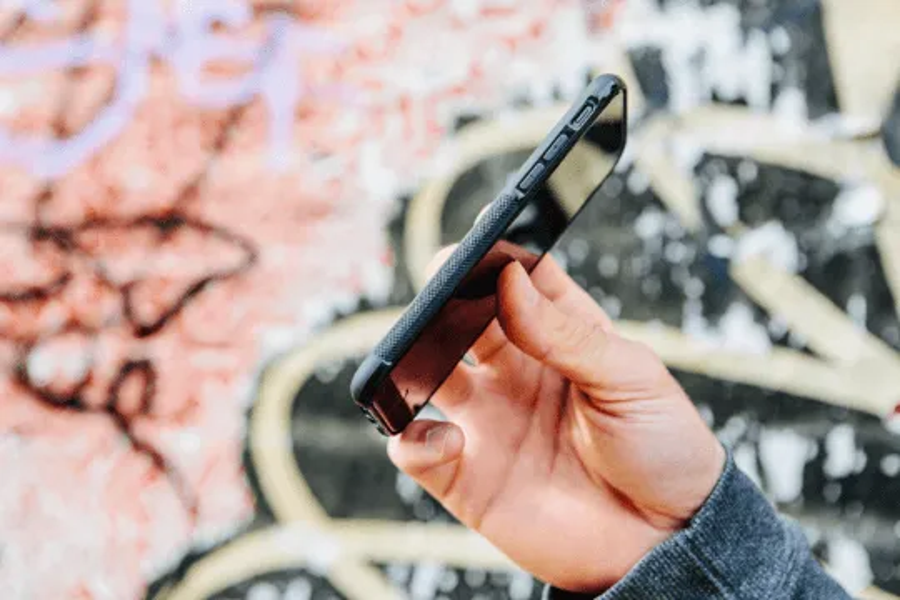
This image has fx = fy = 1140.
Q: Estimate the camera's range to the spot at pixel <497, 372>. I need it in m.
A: 0.483
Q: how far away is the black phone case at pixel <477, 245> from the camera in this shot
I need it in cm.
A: 37.2
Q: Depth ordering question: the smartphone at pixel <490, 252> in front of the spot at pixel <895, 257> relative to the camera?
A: Yes.
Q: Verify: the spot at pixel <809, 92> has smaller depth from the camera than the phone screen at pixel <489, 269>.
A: No.
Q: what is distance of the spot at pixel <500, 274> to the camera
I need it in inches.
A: 16.0
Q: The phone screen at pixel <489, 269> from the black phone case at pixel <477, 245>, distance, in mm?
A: 26
